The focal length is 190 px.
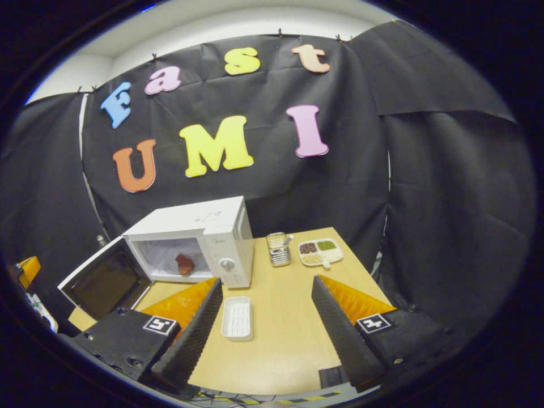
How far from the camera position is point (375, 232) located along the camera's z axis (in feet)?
3.308

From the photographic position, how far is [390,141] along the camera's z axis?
0.780 metres

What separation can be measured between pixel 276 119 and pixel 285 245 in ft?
2.224

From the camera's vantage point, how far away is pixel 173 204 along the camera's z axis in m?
0.919

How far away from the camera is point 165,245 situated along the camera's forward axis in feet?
2.150

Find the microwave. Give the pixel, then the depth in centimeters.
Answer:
(202, 219), 51.6 centimeters

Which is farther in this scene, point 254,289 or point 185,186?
point 185,186

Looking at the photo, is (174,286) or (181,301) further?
(174,286)

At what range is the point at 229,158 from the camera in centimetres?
87.7

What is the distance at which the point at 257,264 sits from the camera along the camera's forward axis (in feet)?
2.112

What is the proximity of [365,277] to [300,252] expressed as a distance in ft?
0.922

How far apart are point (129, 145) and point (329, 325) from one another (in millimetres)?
1143

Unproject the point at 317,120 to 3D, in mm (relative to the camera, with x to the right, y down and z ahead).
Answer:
(233, -479, 806)

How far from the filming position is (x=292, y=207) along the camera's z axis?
3.099 ft

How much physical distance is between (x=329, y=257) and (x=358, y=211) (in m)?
0.476

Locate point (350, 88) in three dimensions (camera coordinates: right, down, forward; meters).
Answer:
(0.446, -0.724, 0.734)

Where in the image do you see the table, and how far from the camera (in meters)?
(287, 340), 0.310 meters

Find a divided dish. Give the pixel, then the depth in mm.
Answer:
[318,252], 658 mm

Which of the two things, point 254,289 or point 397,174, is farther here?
point 397,174

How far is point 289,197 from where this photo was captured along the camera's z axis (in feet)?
3.051

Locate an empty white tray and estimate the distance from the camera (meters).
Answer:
[237, 318], 0.380 meters

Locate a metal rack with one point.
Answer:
(278,247)
